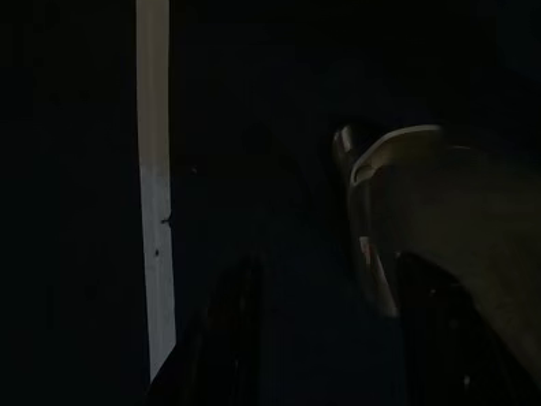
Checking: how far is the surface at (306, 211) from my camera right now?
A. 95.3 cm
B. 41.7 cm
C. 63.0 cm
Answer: C
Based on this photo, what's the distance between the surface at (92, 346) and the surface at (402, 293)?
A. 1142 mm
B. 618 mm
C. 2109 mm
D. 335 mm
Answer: B
